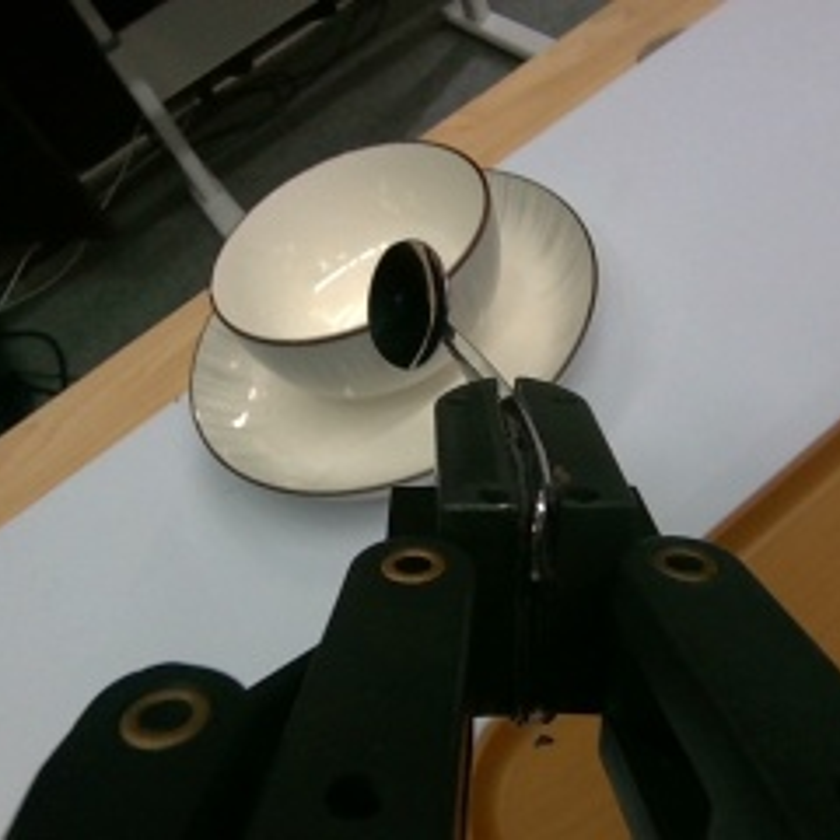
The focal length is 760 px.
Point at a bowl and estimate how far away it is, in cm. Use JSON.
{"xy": [393, 190], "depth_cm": 32.4}
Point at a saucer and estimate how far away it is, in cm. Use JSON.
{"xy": [313, 446], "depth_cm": 31.9}
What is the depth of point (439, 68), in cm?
174.5
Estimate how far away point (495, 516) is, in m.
0.08
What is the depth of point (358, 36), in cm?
196.9
